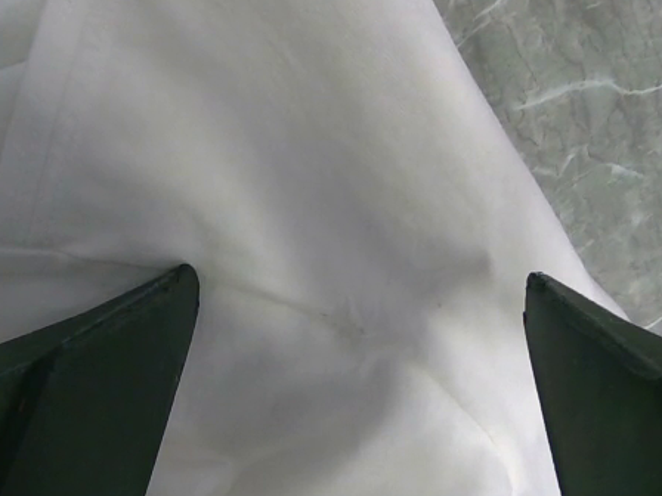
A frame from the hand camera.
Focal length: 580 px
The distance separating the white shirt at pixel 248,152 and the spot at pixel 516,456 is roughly 16.7 cm.
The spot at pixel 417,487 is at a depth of 20.7 cm.
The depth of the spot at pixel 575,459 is 10.8 cm.
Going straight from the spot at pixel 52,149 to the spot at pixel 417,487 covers 16.0 cm.
